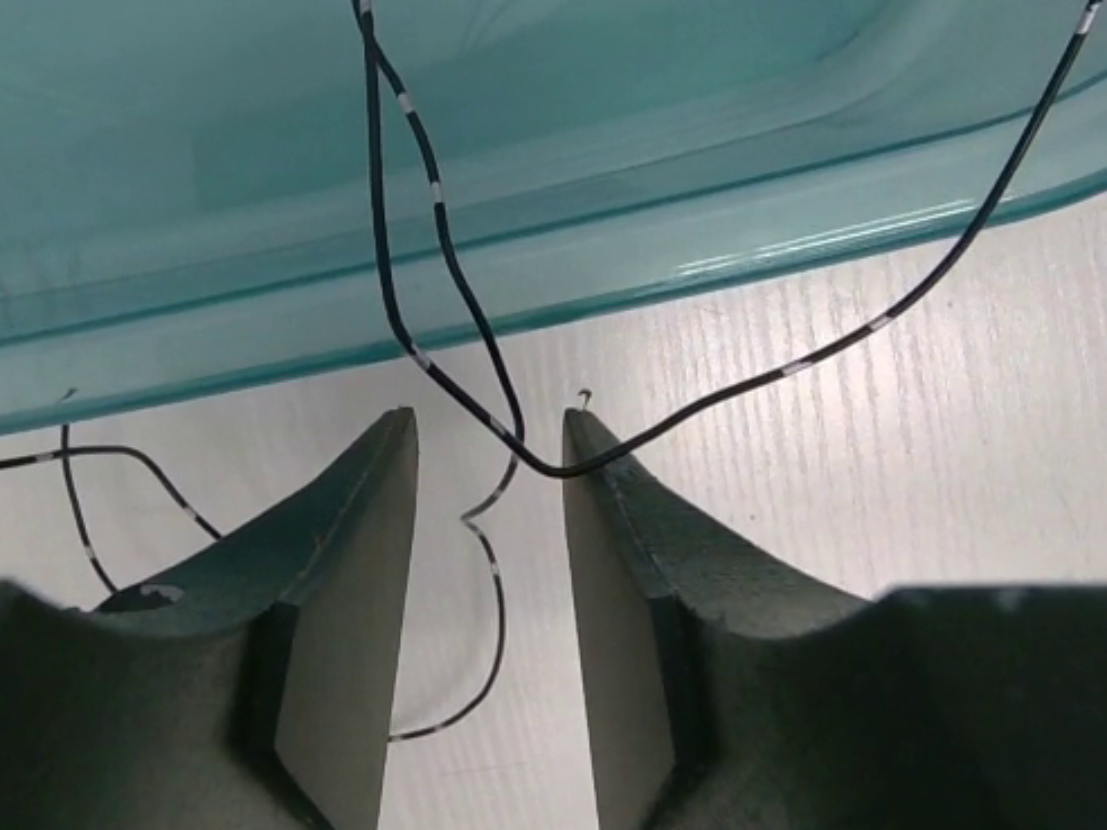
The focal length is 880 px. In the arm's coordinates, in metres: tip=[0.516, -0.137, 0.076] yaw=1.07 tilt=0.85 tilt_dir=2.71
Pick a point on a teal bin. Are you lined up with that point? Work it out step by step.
Teal bin: pixel (68, 46)
Where the gripper would land if lowered straight down: (481, 392)
Error right in the image ≈ -0.100 m
Error up in the image ≈ 0.083 m
Image right, in the arm's axes = (cos(yaw), sin(yaw)) = (cos(1.07), sin(1.07)) = (0.480, 0.877)
Image up, in the arm's axes = (-sin(yaw), cos(yaw)) = (-0.877, 0.480)
Move = error right × image right + error up × image up = -0.100 × (0.480, 0.877) + 0.083 × (-0.877, 0.480) = (-0.121, -0.048) m
New position = tip + move = (0.516, -0.137) + (-0.121, -0.048) = (0.395, -0.185) m
Distance to move = √((-0.121)² + (-0.048)²) = 0.130 m
Lined up (within 0.02 m)? 0.130 ≥ 0.02, so no
